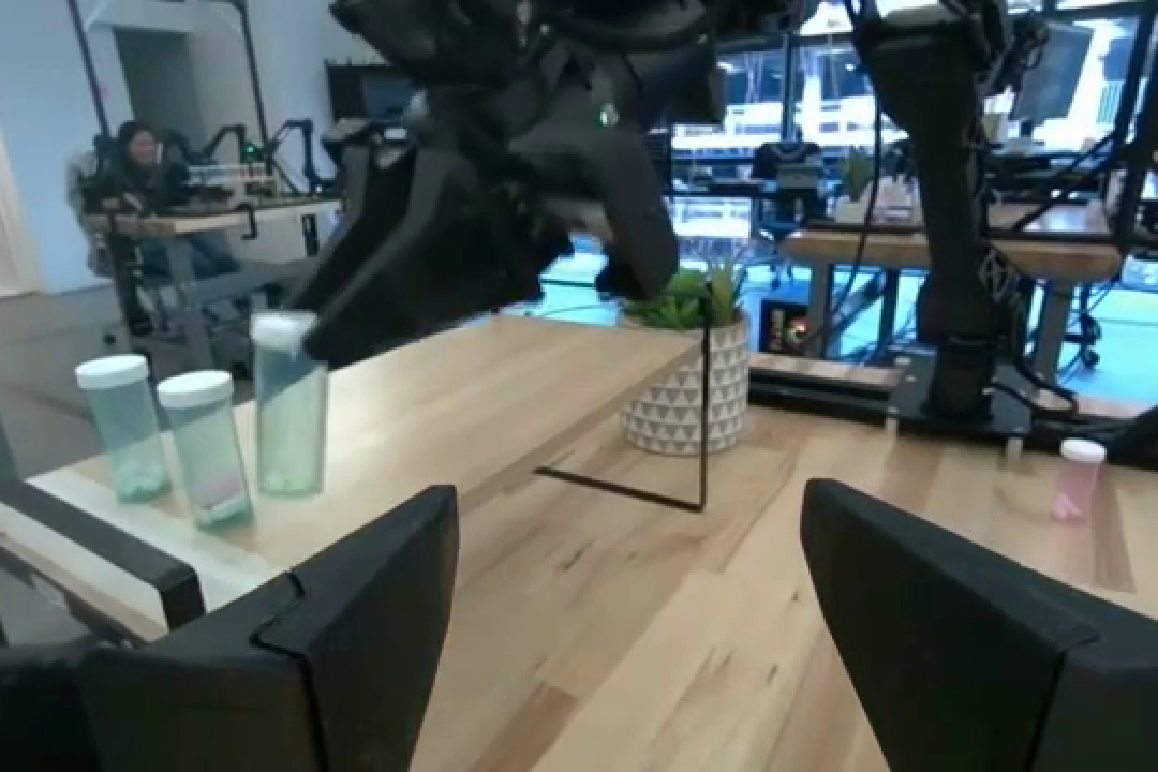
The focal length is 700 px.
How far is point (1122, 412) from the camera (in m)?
0.67
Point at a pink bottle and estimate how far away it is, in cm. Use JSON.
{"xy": [1084, 453], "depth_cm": 52.6}
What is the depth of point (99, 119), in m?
4.23
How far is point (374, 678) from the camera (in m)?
0.07
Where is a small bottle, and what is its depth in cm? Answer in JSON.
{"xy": [198, 393], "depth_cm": 26.8}
